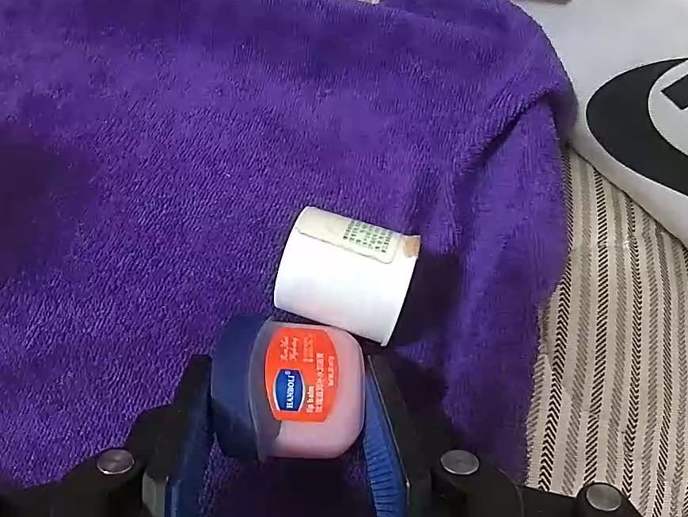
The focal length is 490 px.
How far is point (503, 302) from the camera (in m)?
0.11
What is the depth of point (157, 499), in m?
0.07
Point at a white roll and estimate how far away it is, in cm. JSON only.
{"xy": [347, 273], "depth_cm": 11.4}
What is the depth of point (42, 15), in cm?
19.4
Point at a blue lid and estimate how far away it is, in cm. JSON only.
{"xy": [232, 358], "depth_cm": 10.9}
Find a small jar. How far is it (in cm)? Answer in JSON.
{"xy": [285, 380], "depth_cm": 10.7}
